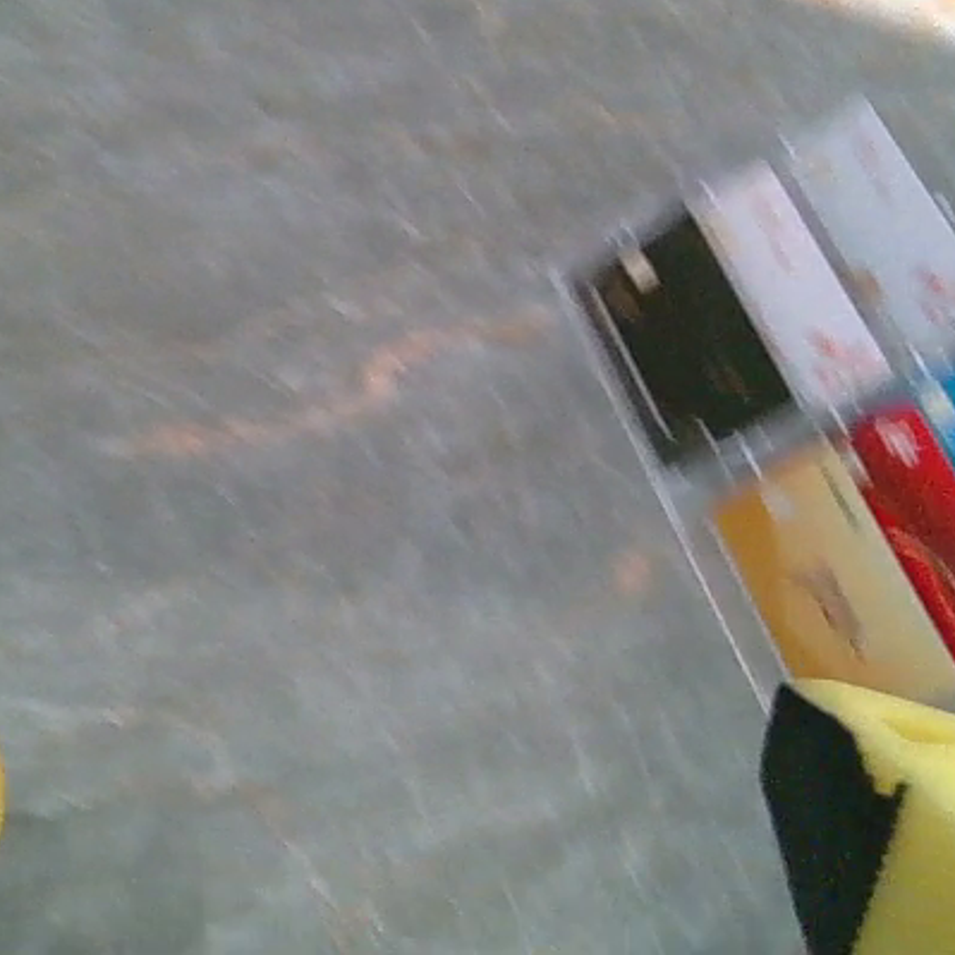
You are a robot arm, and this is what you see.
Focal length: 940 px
Q: How far is the orange-gold credit card at (843, 613) from my fingertips?
A: The gap from the gripper tips to the orange-gold credit card at (843, 613) is around 27.9 cm.
Q: I want to know the distance between the gripper fingertips and the red credit card at (949, 554).
A: The distance separating the red credit card at (949, 554) from the fingertips is 28.2 cm.
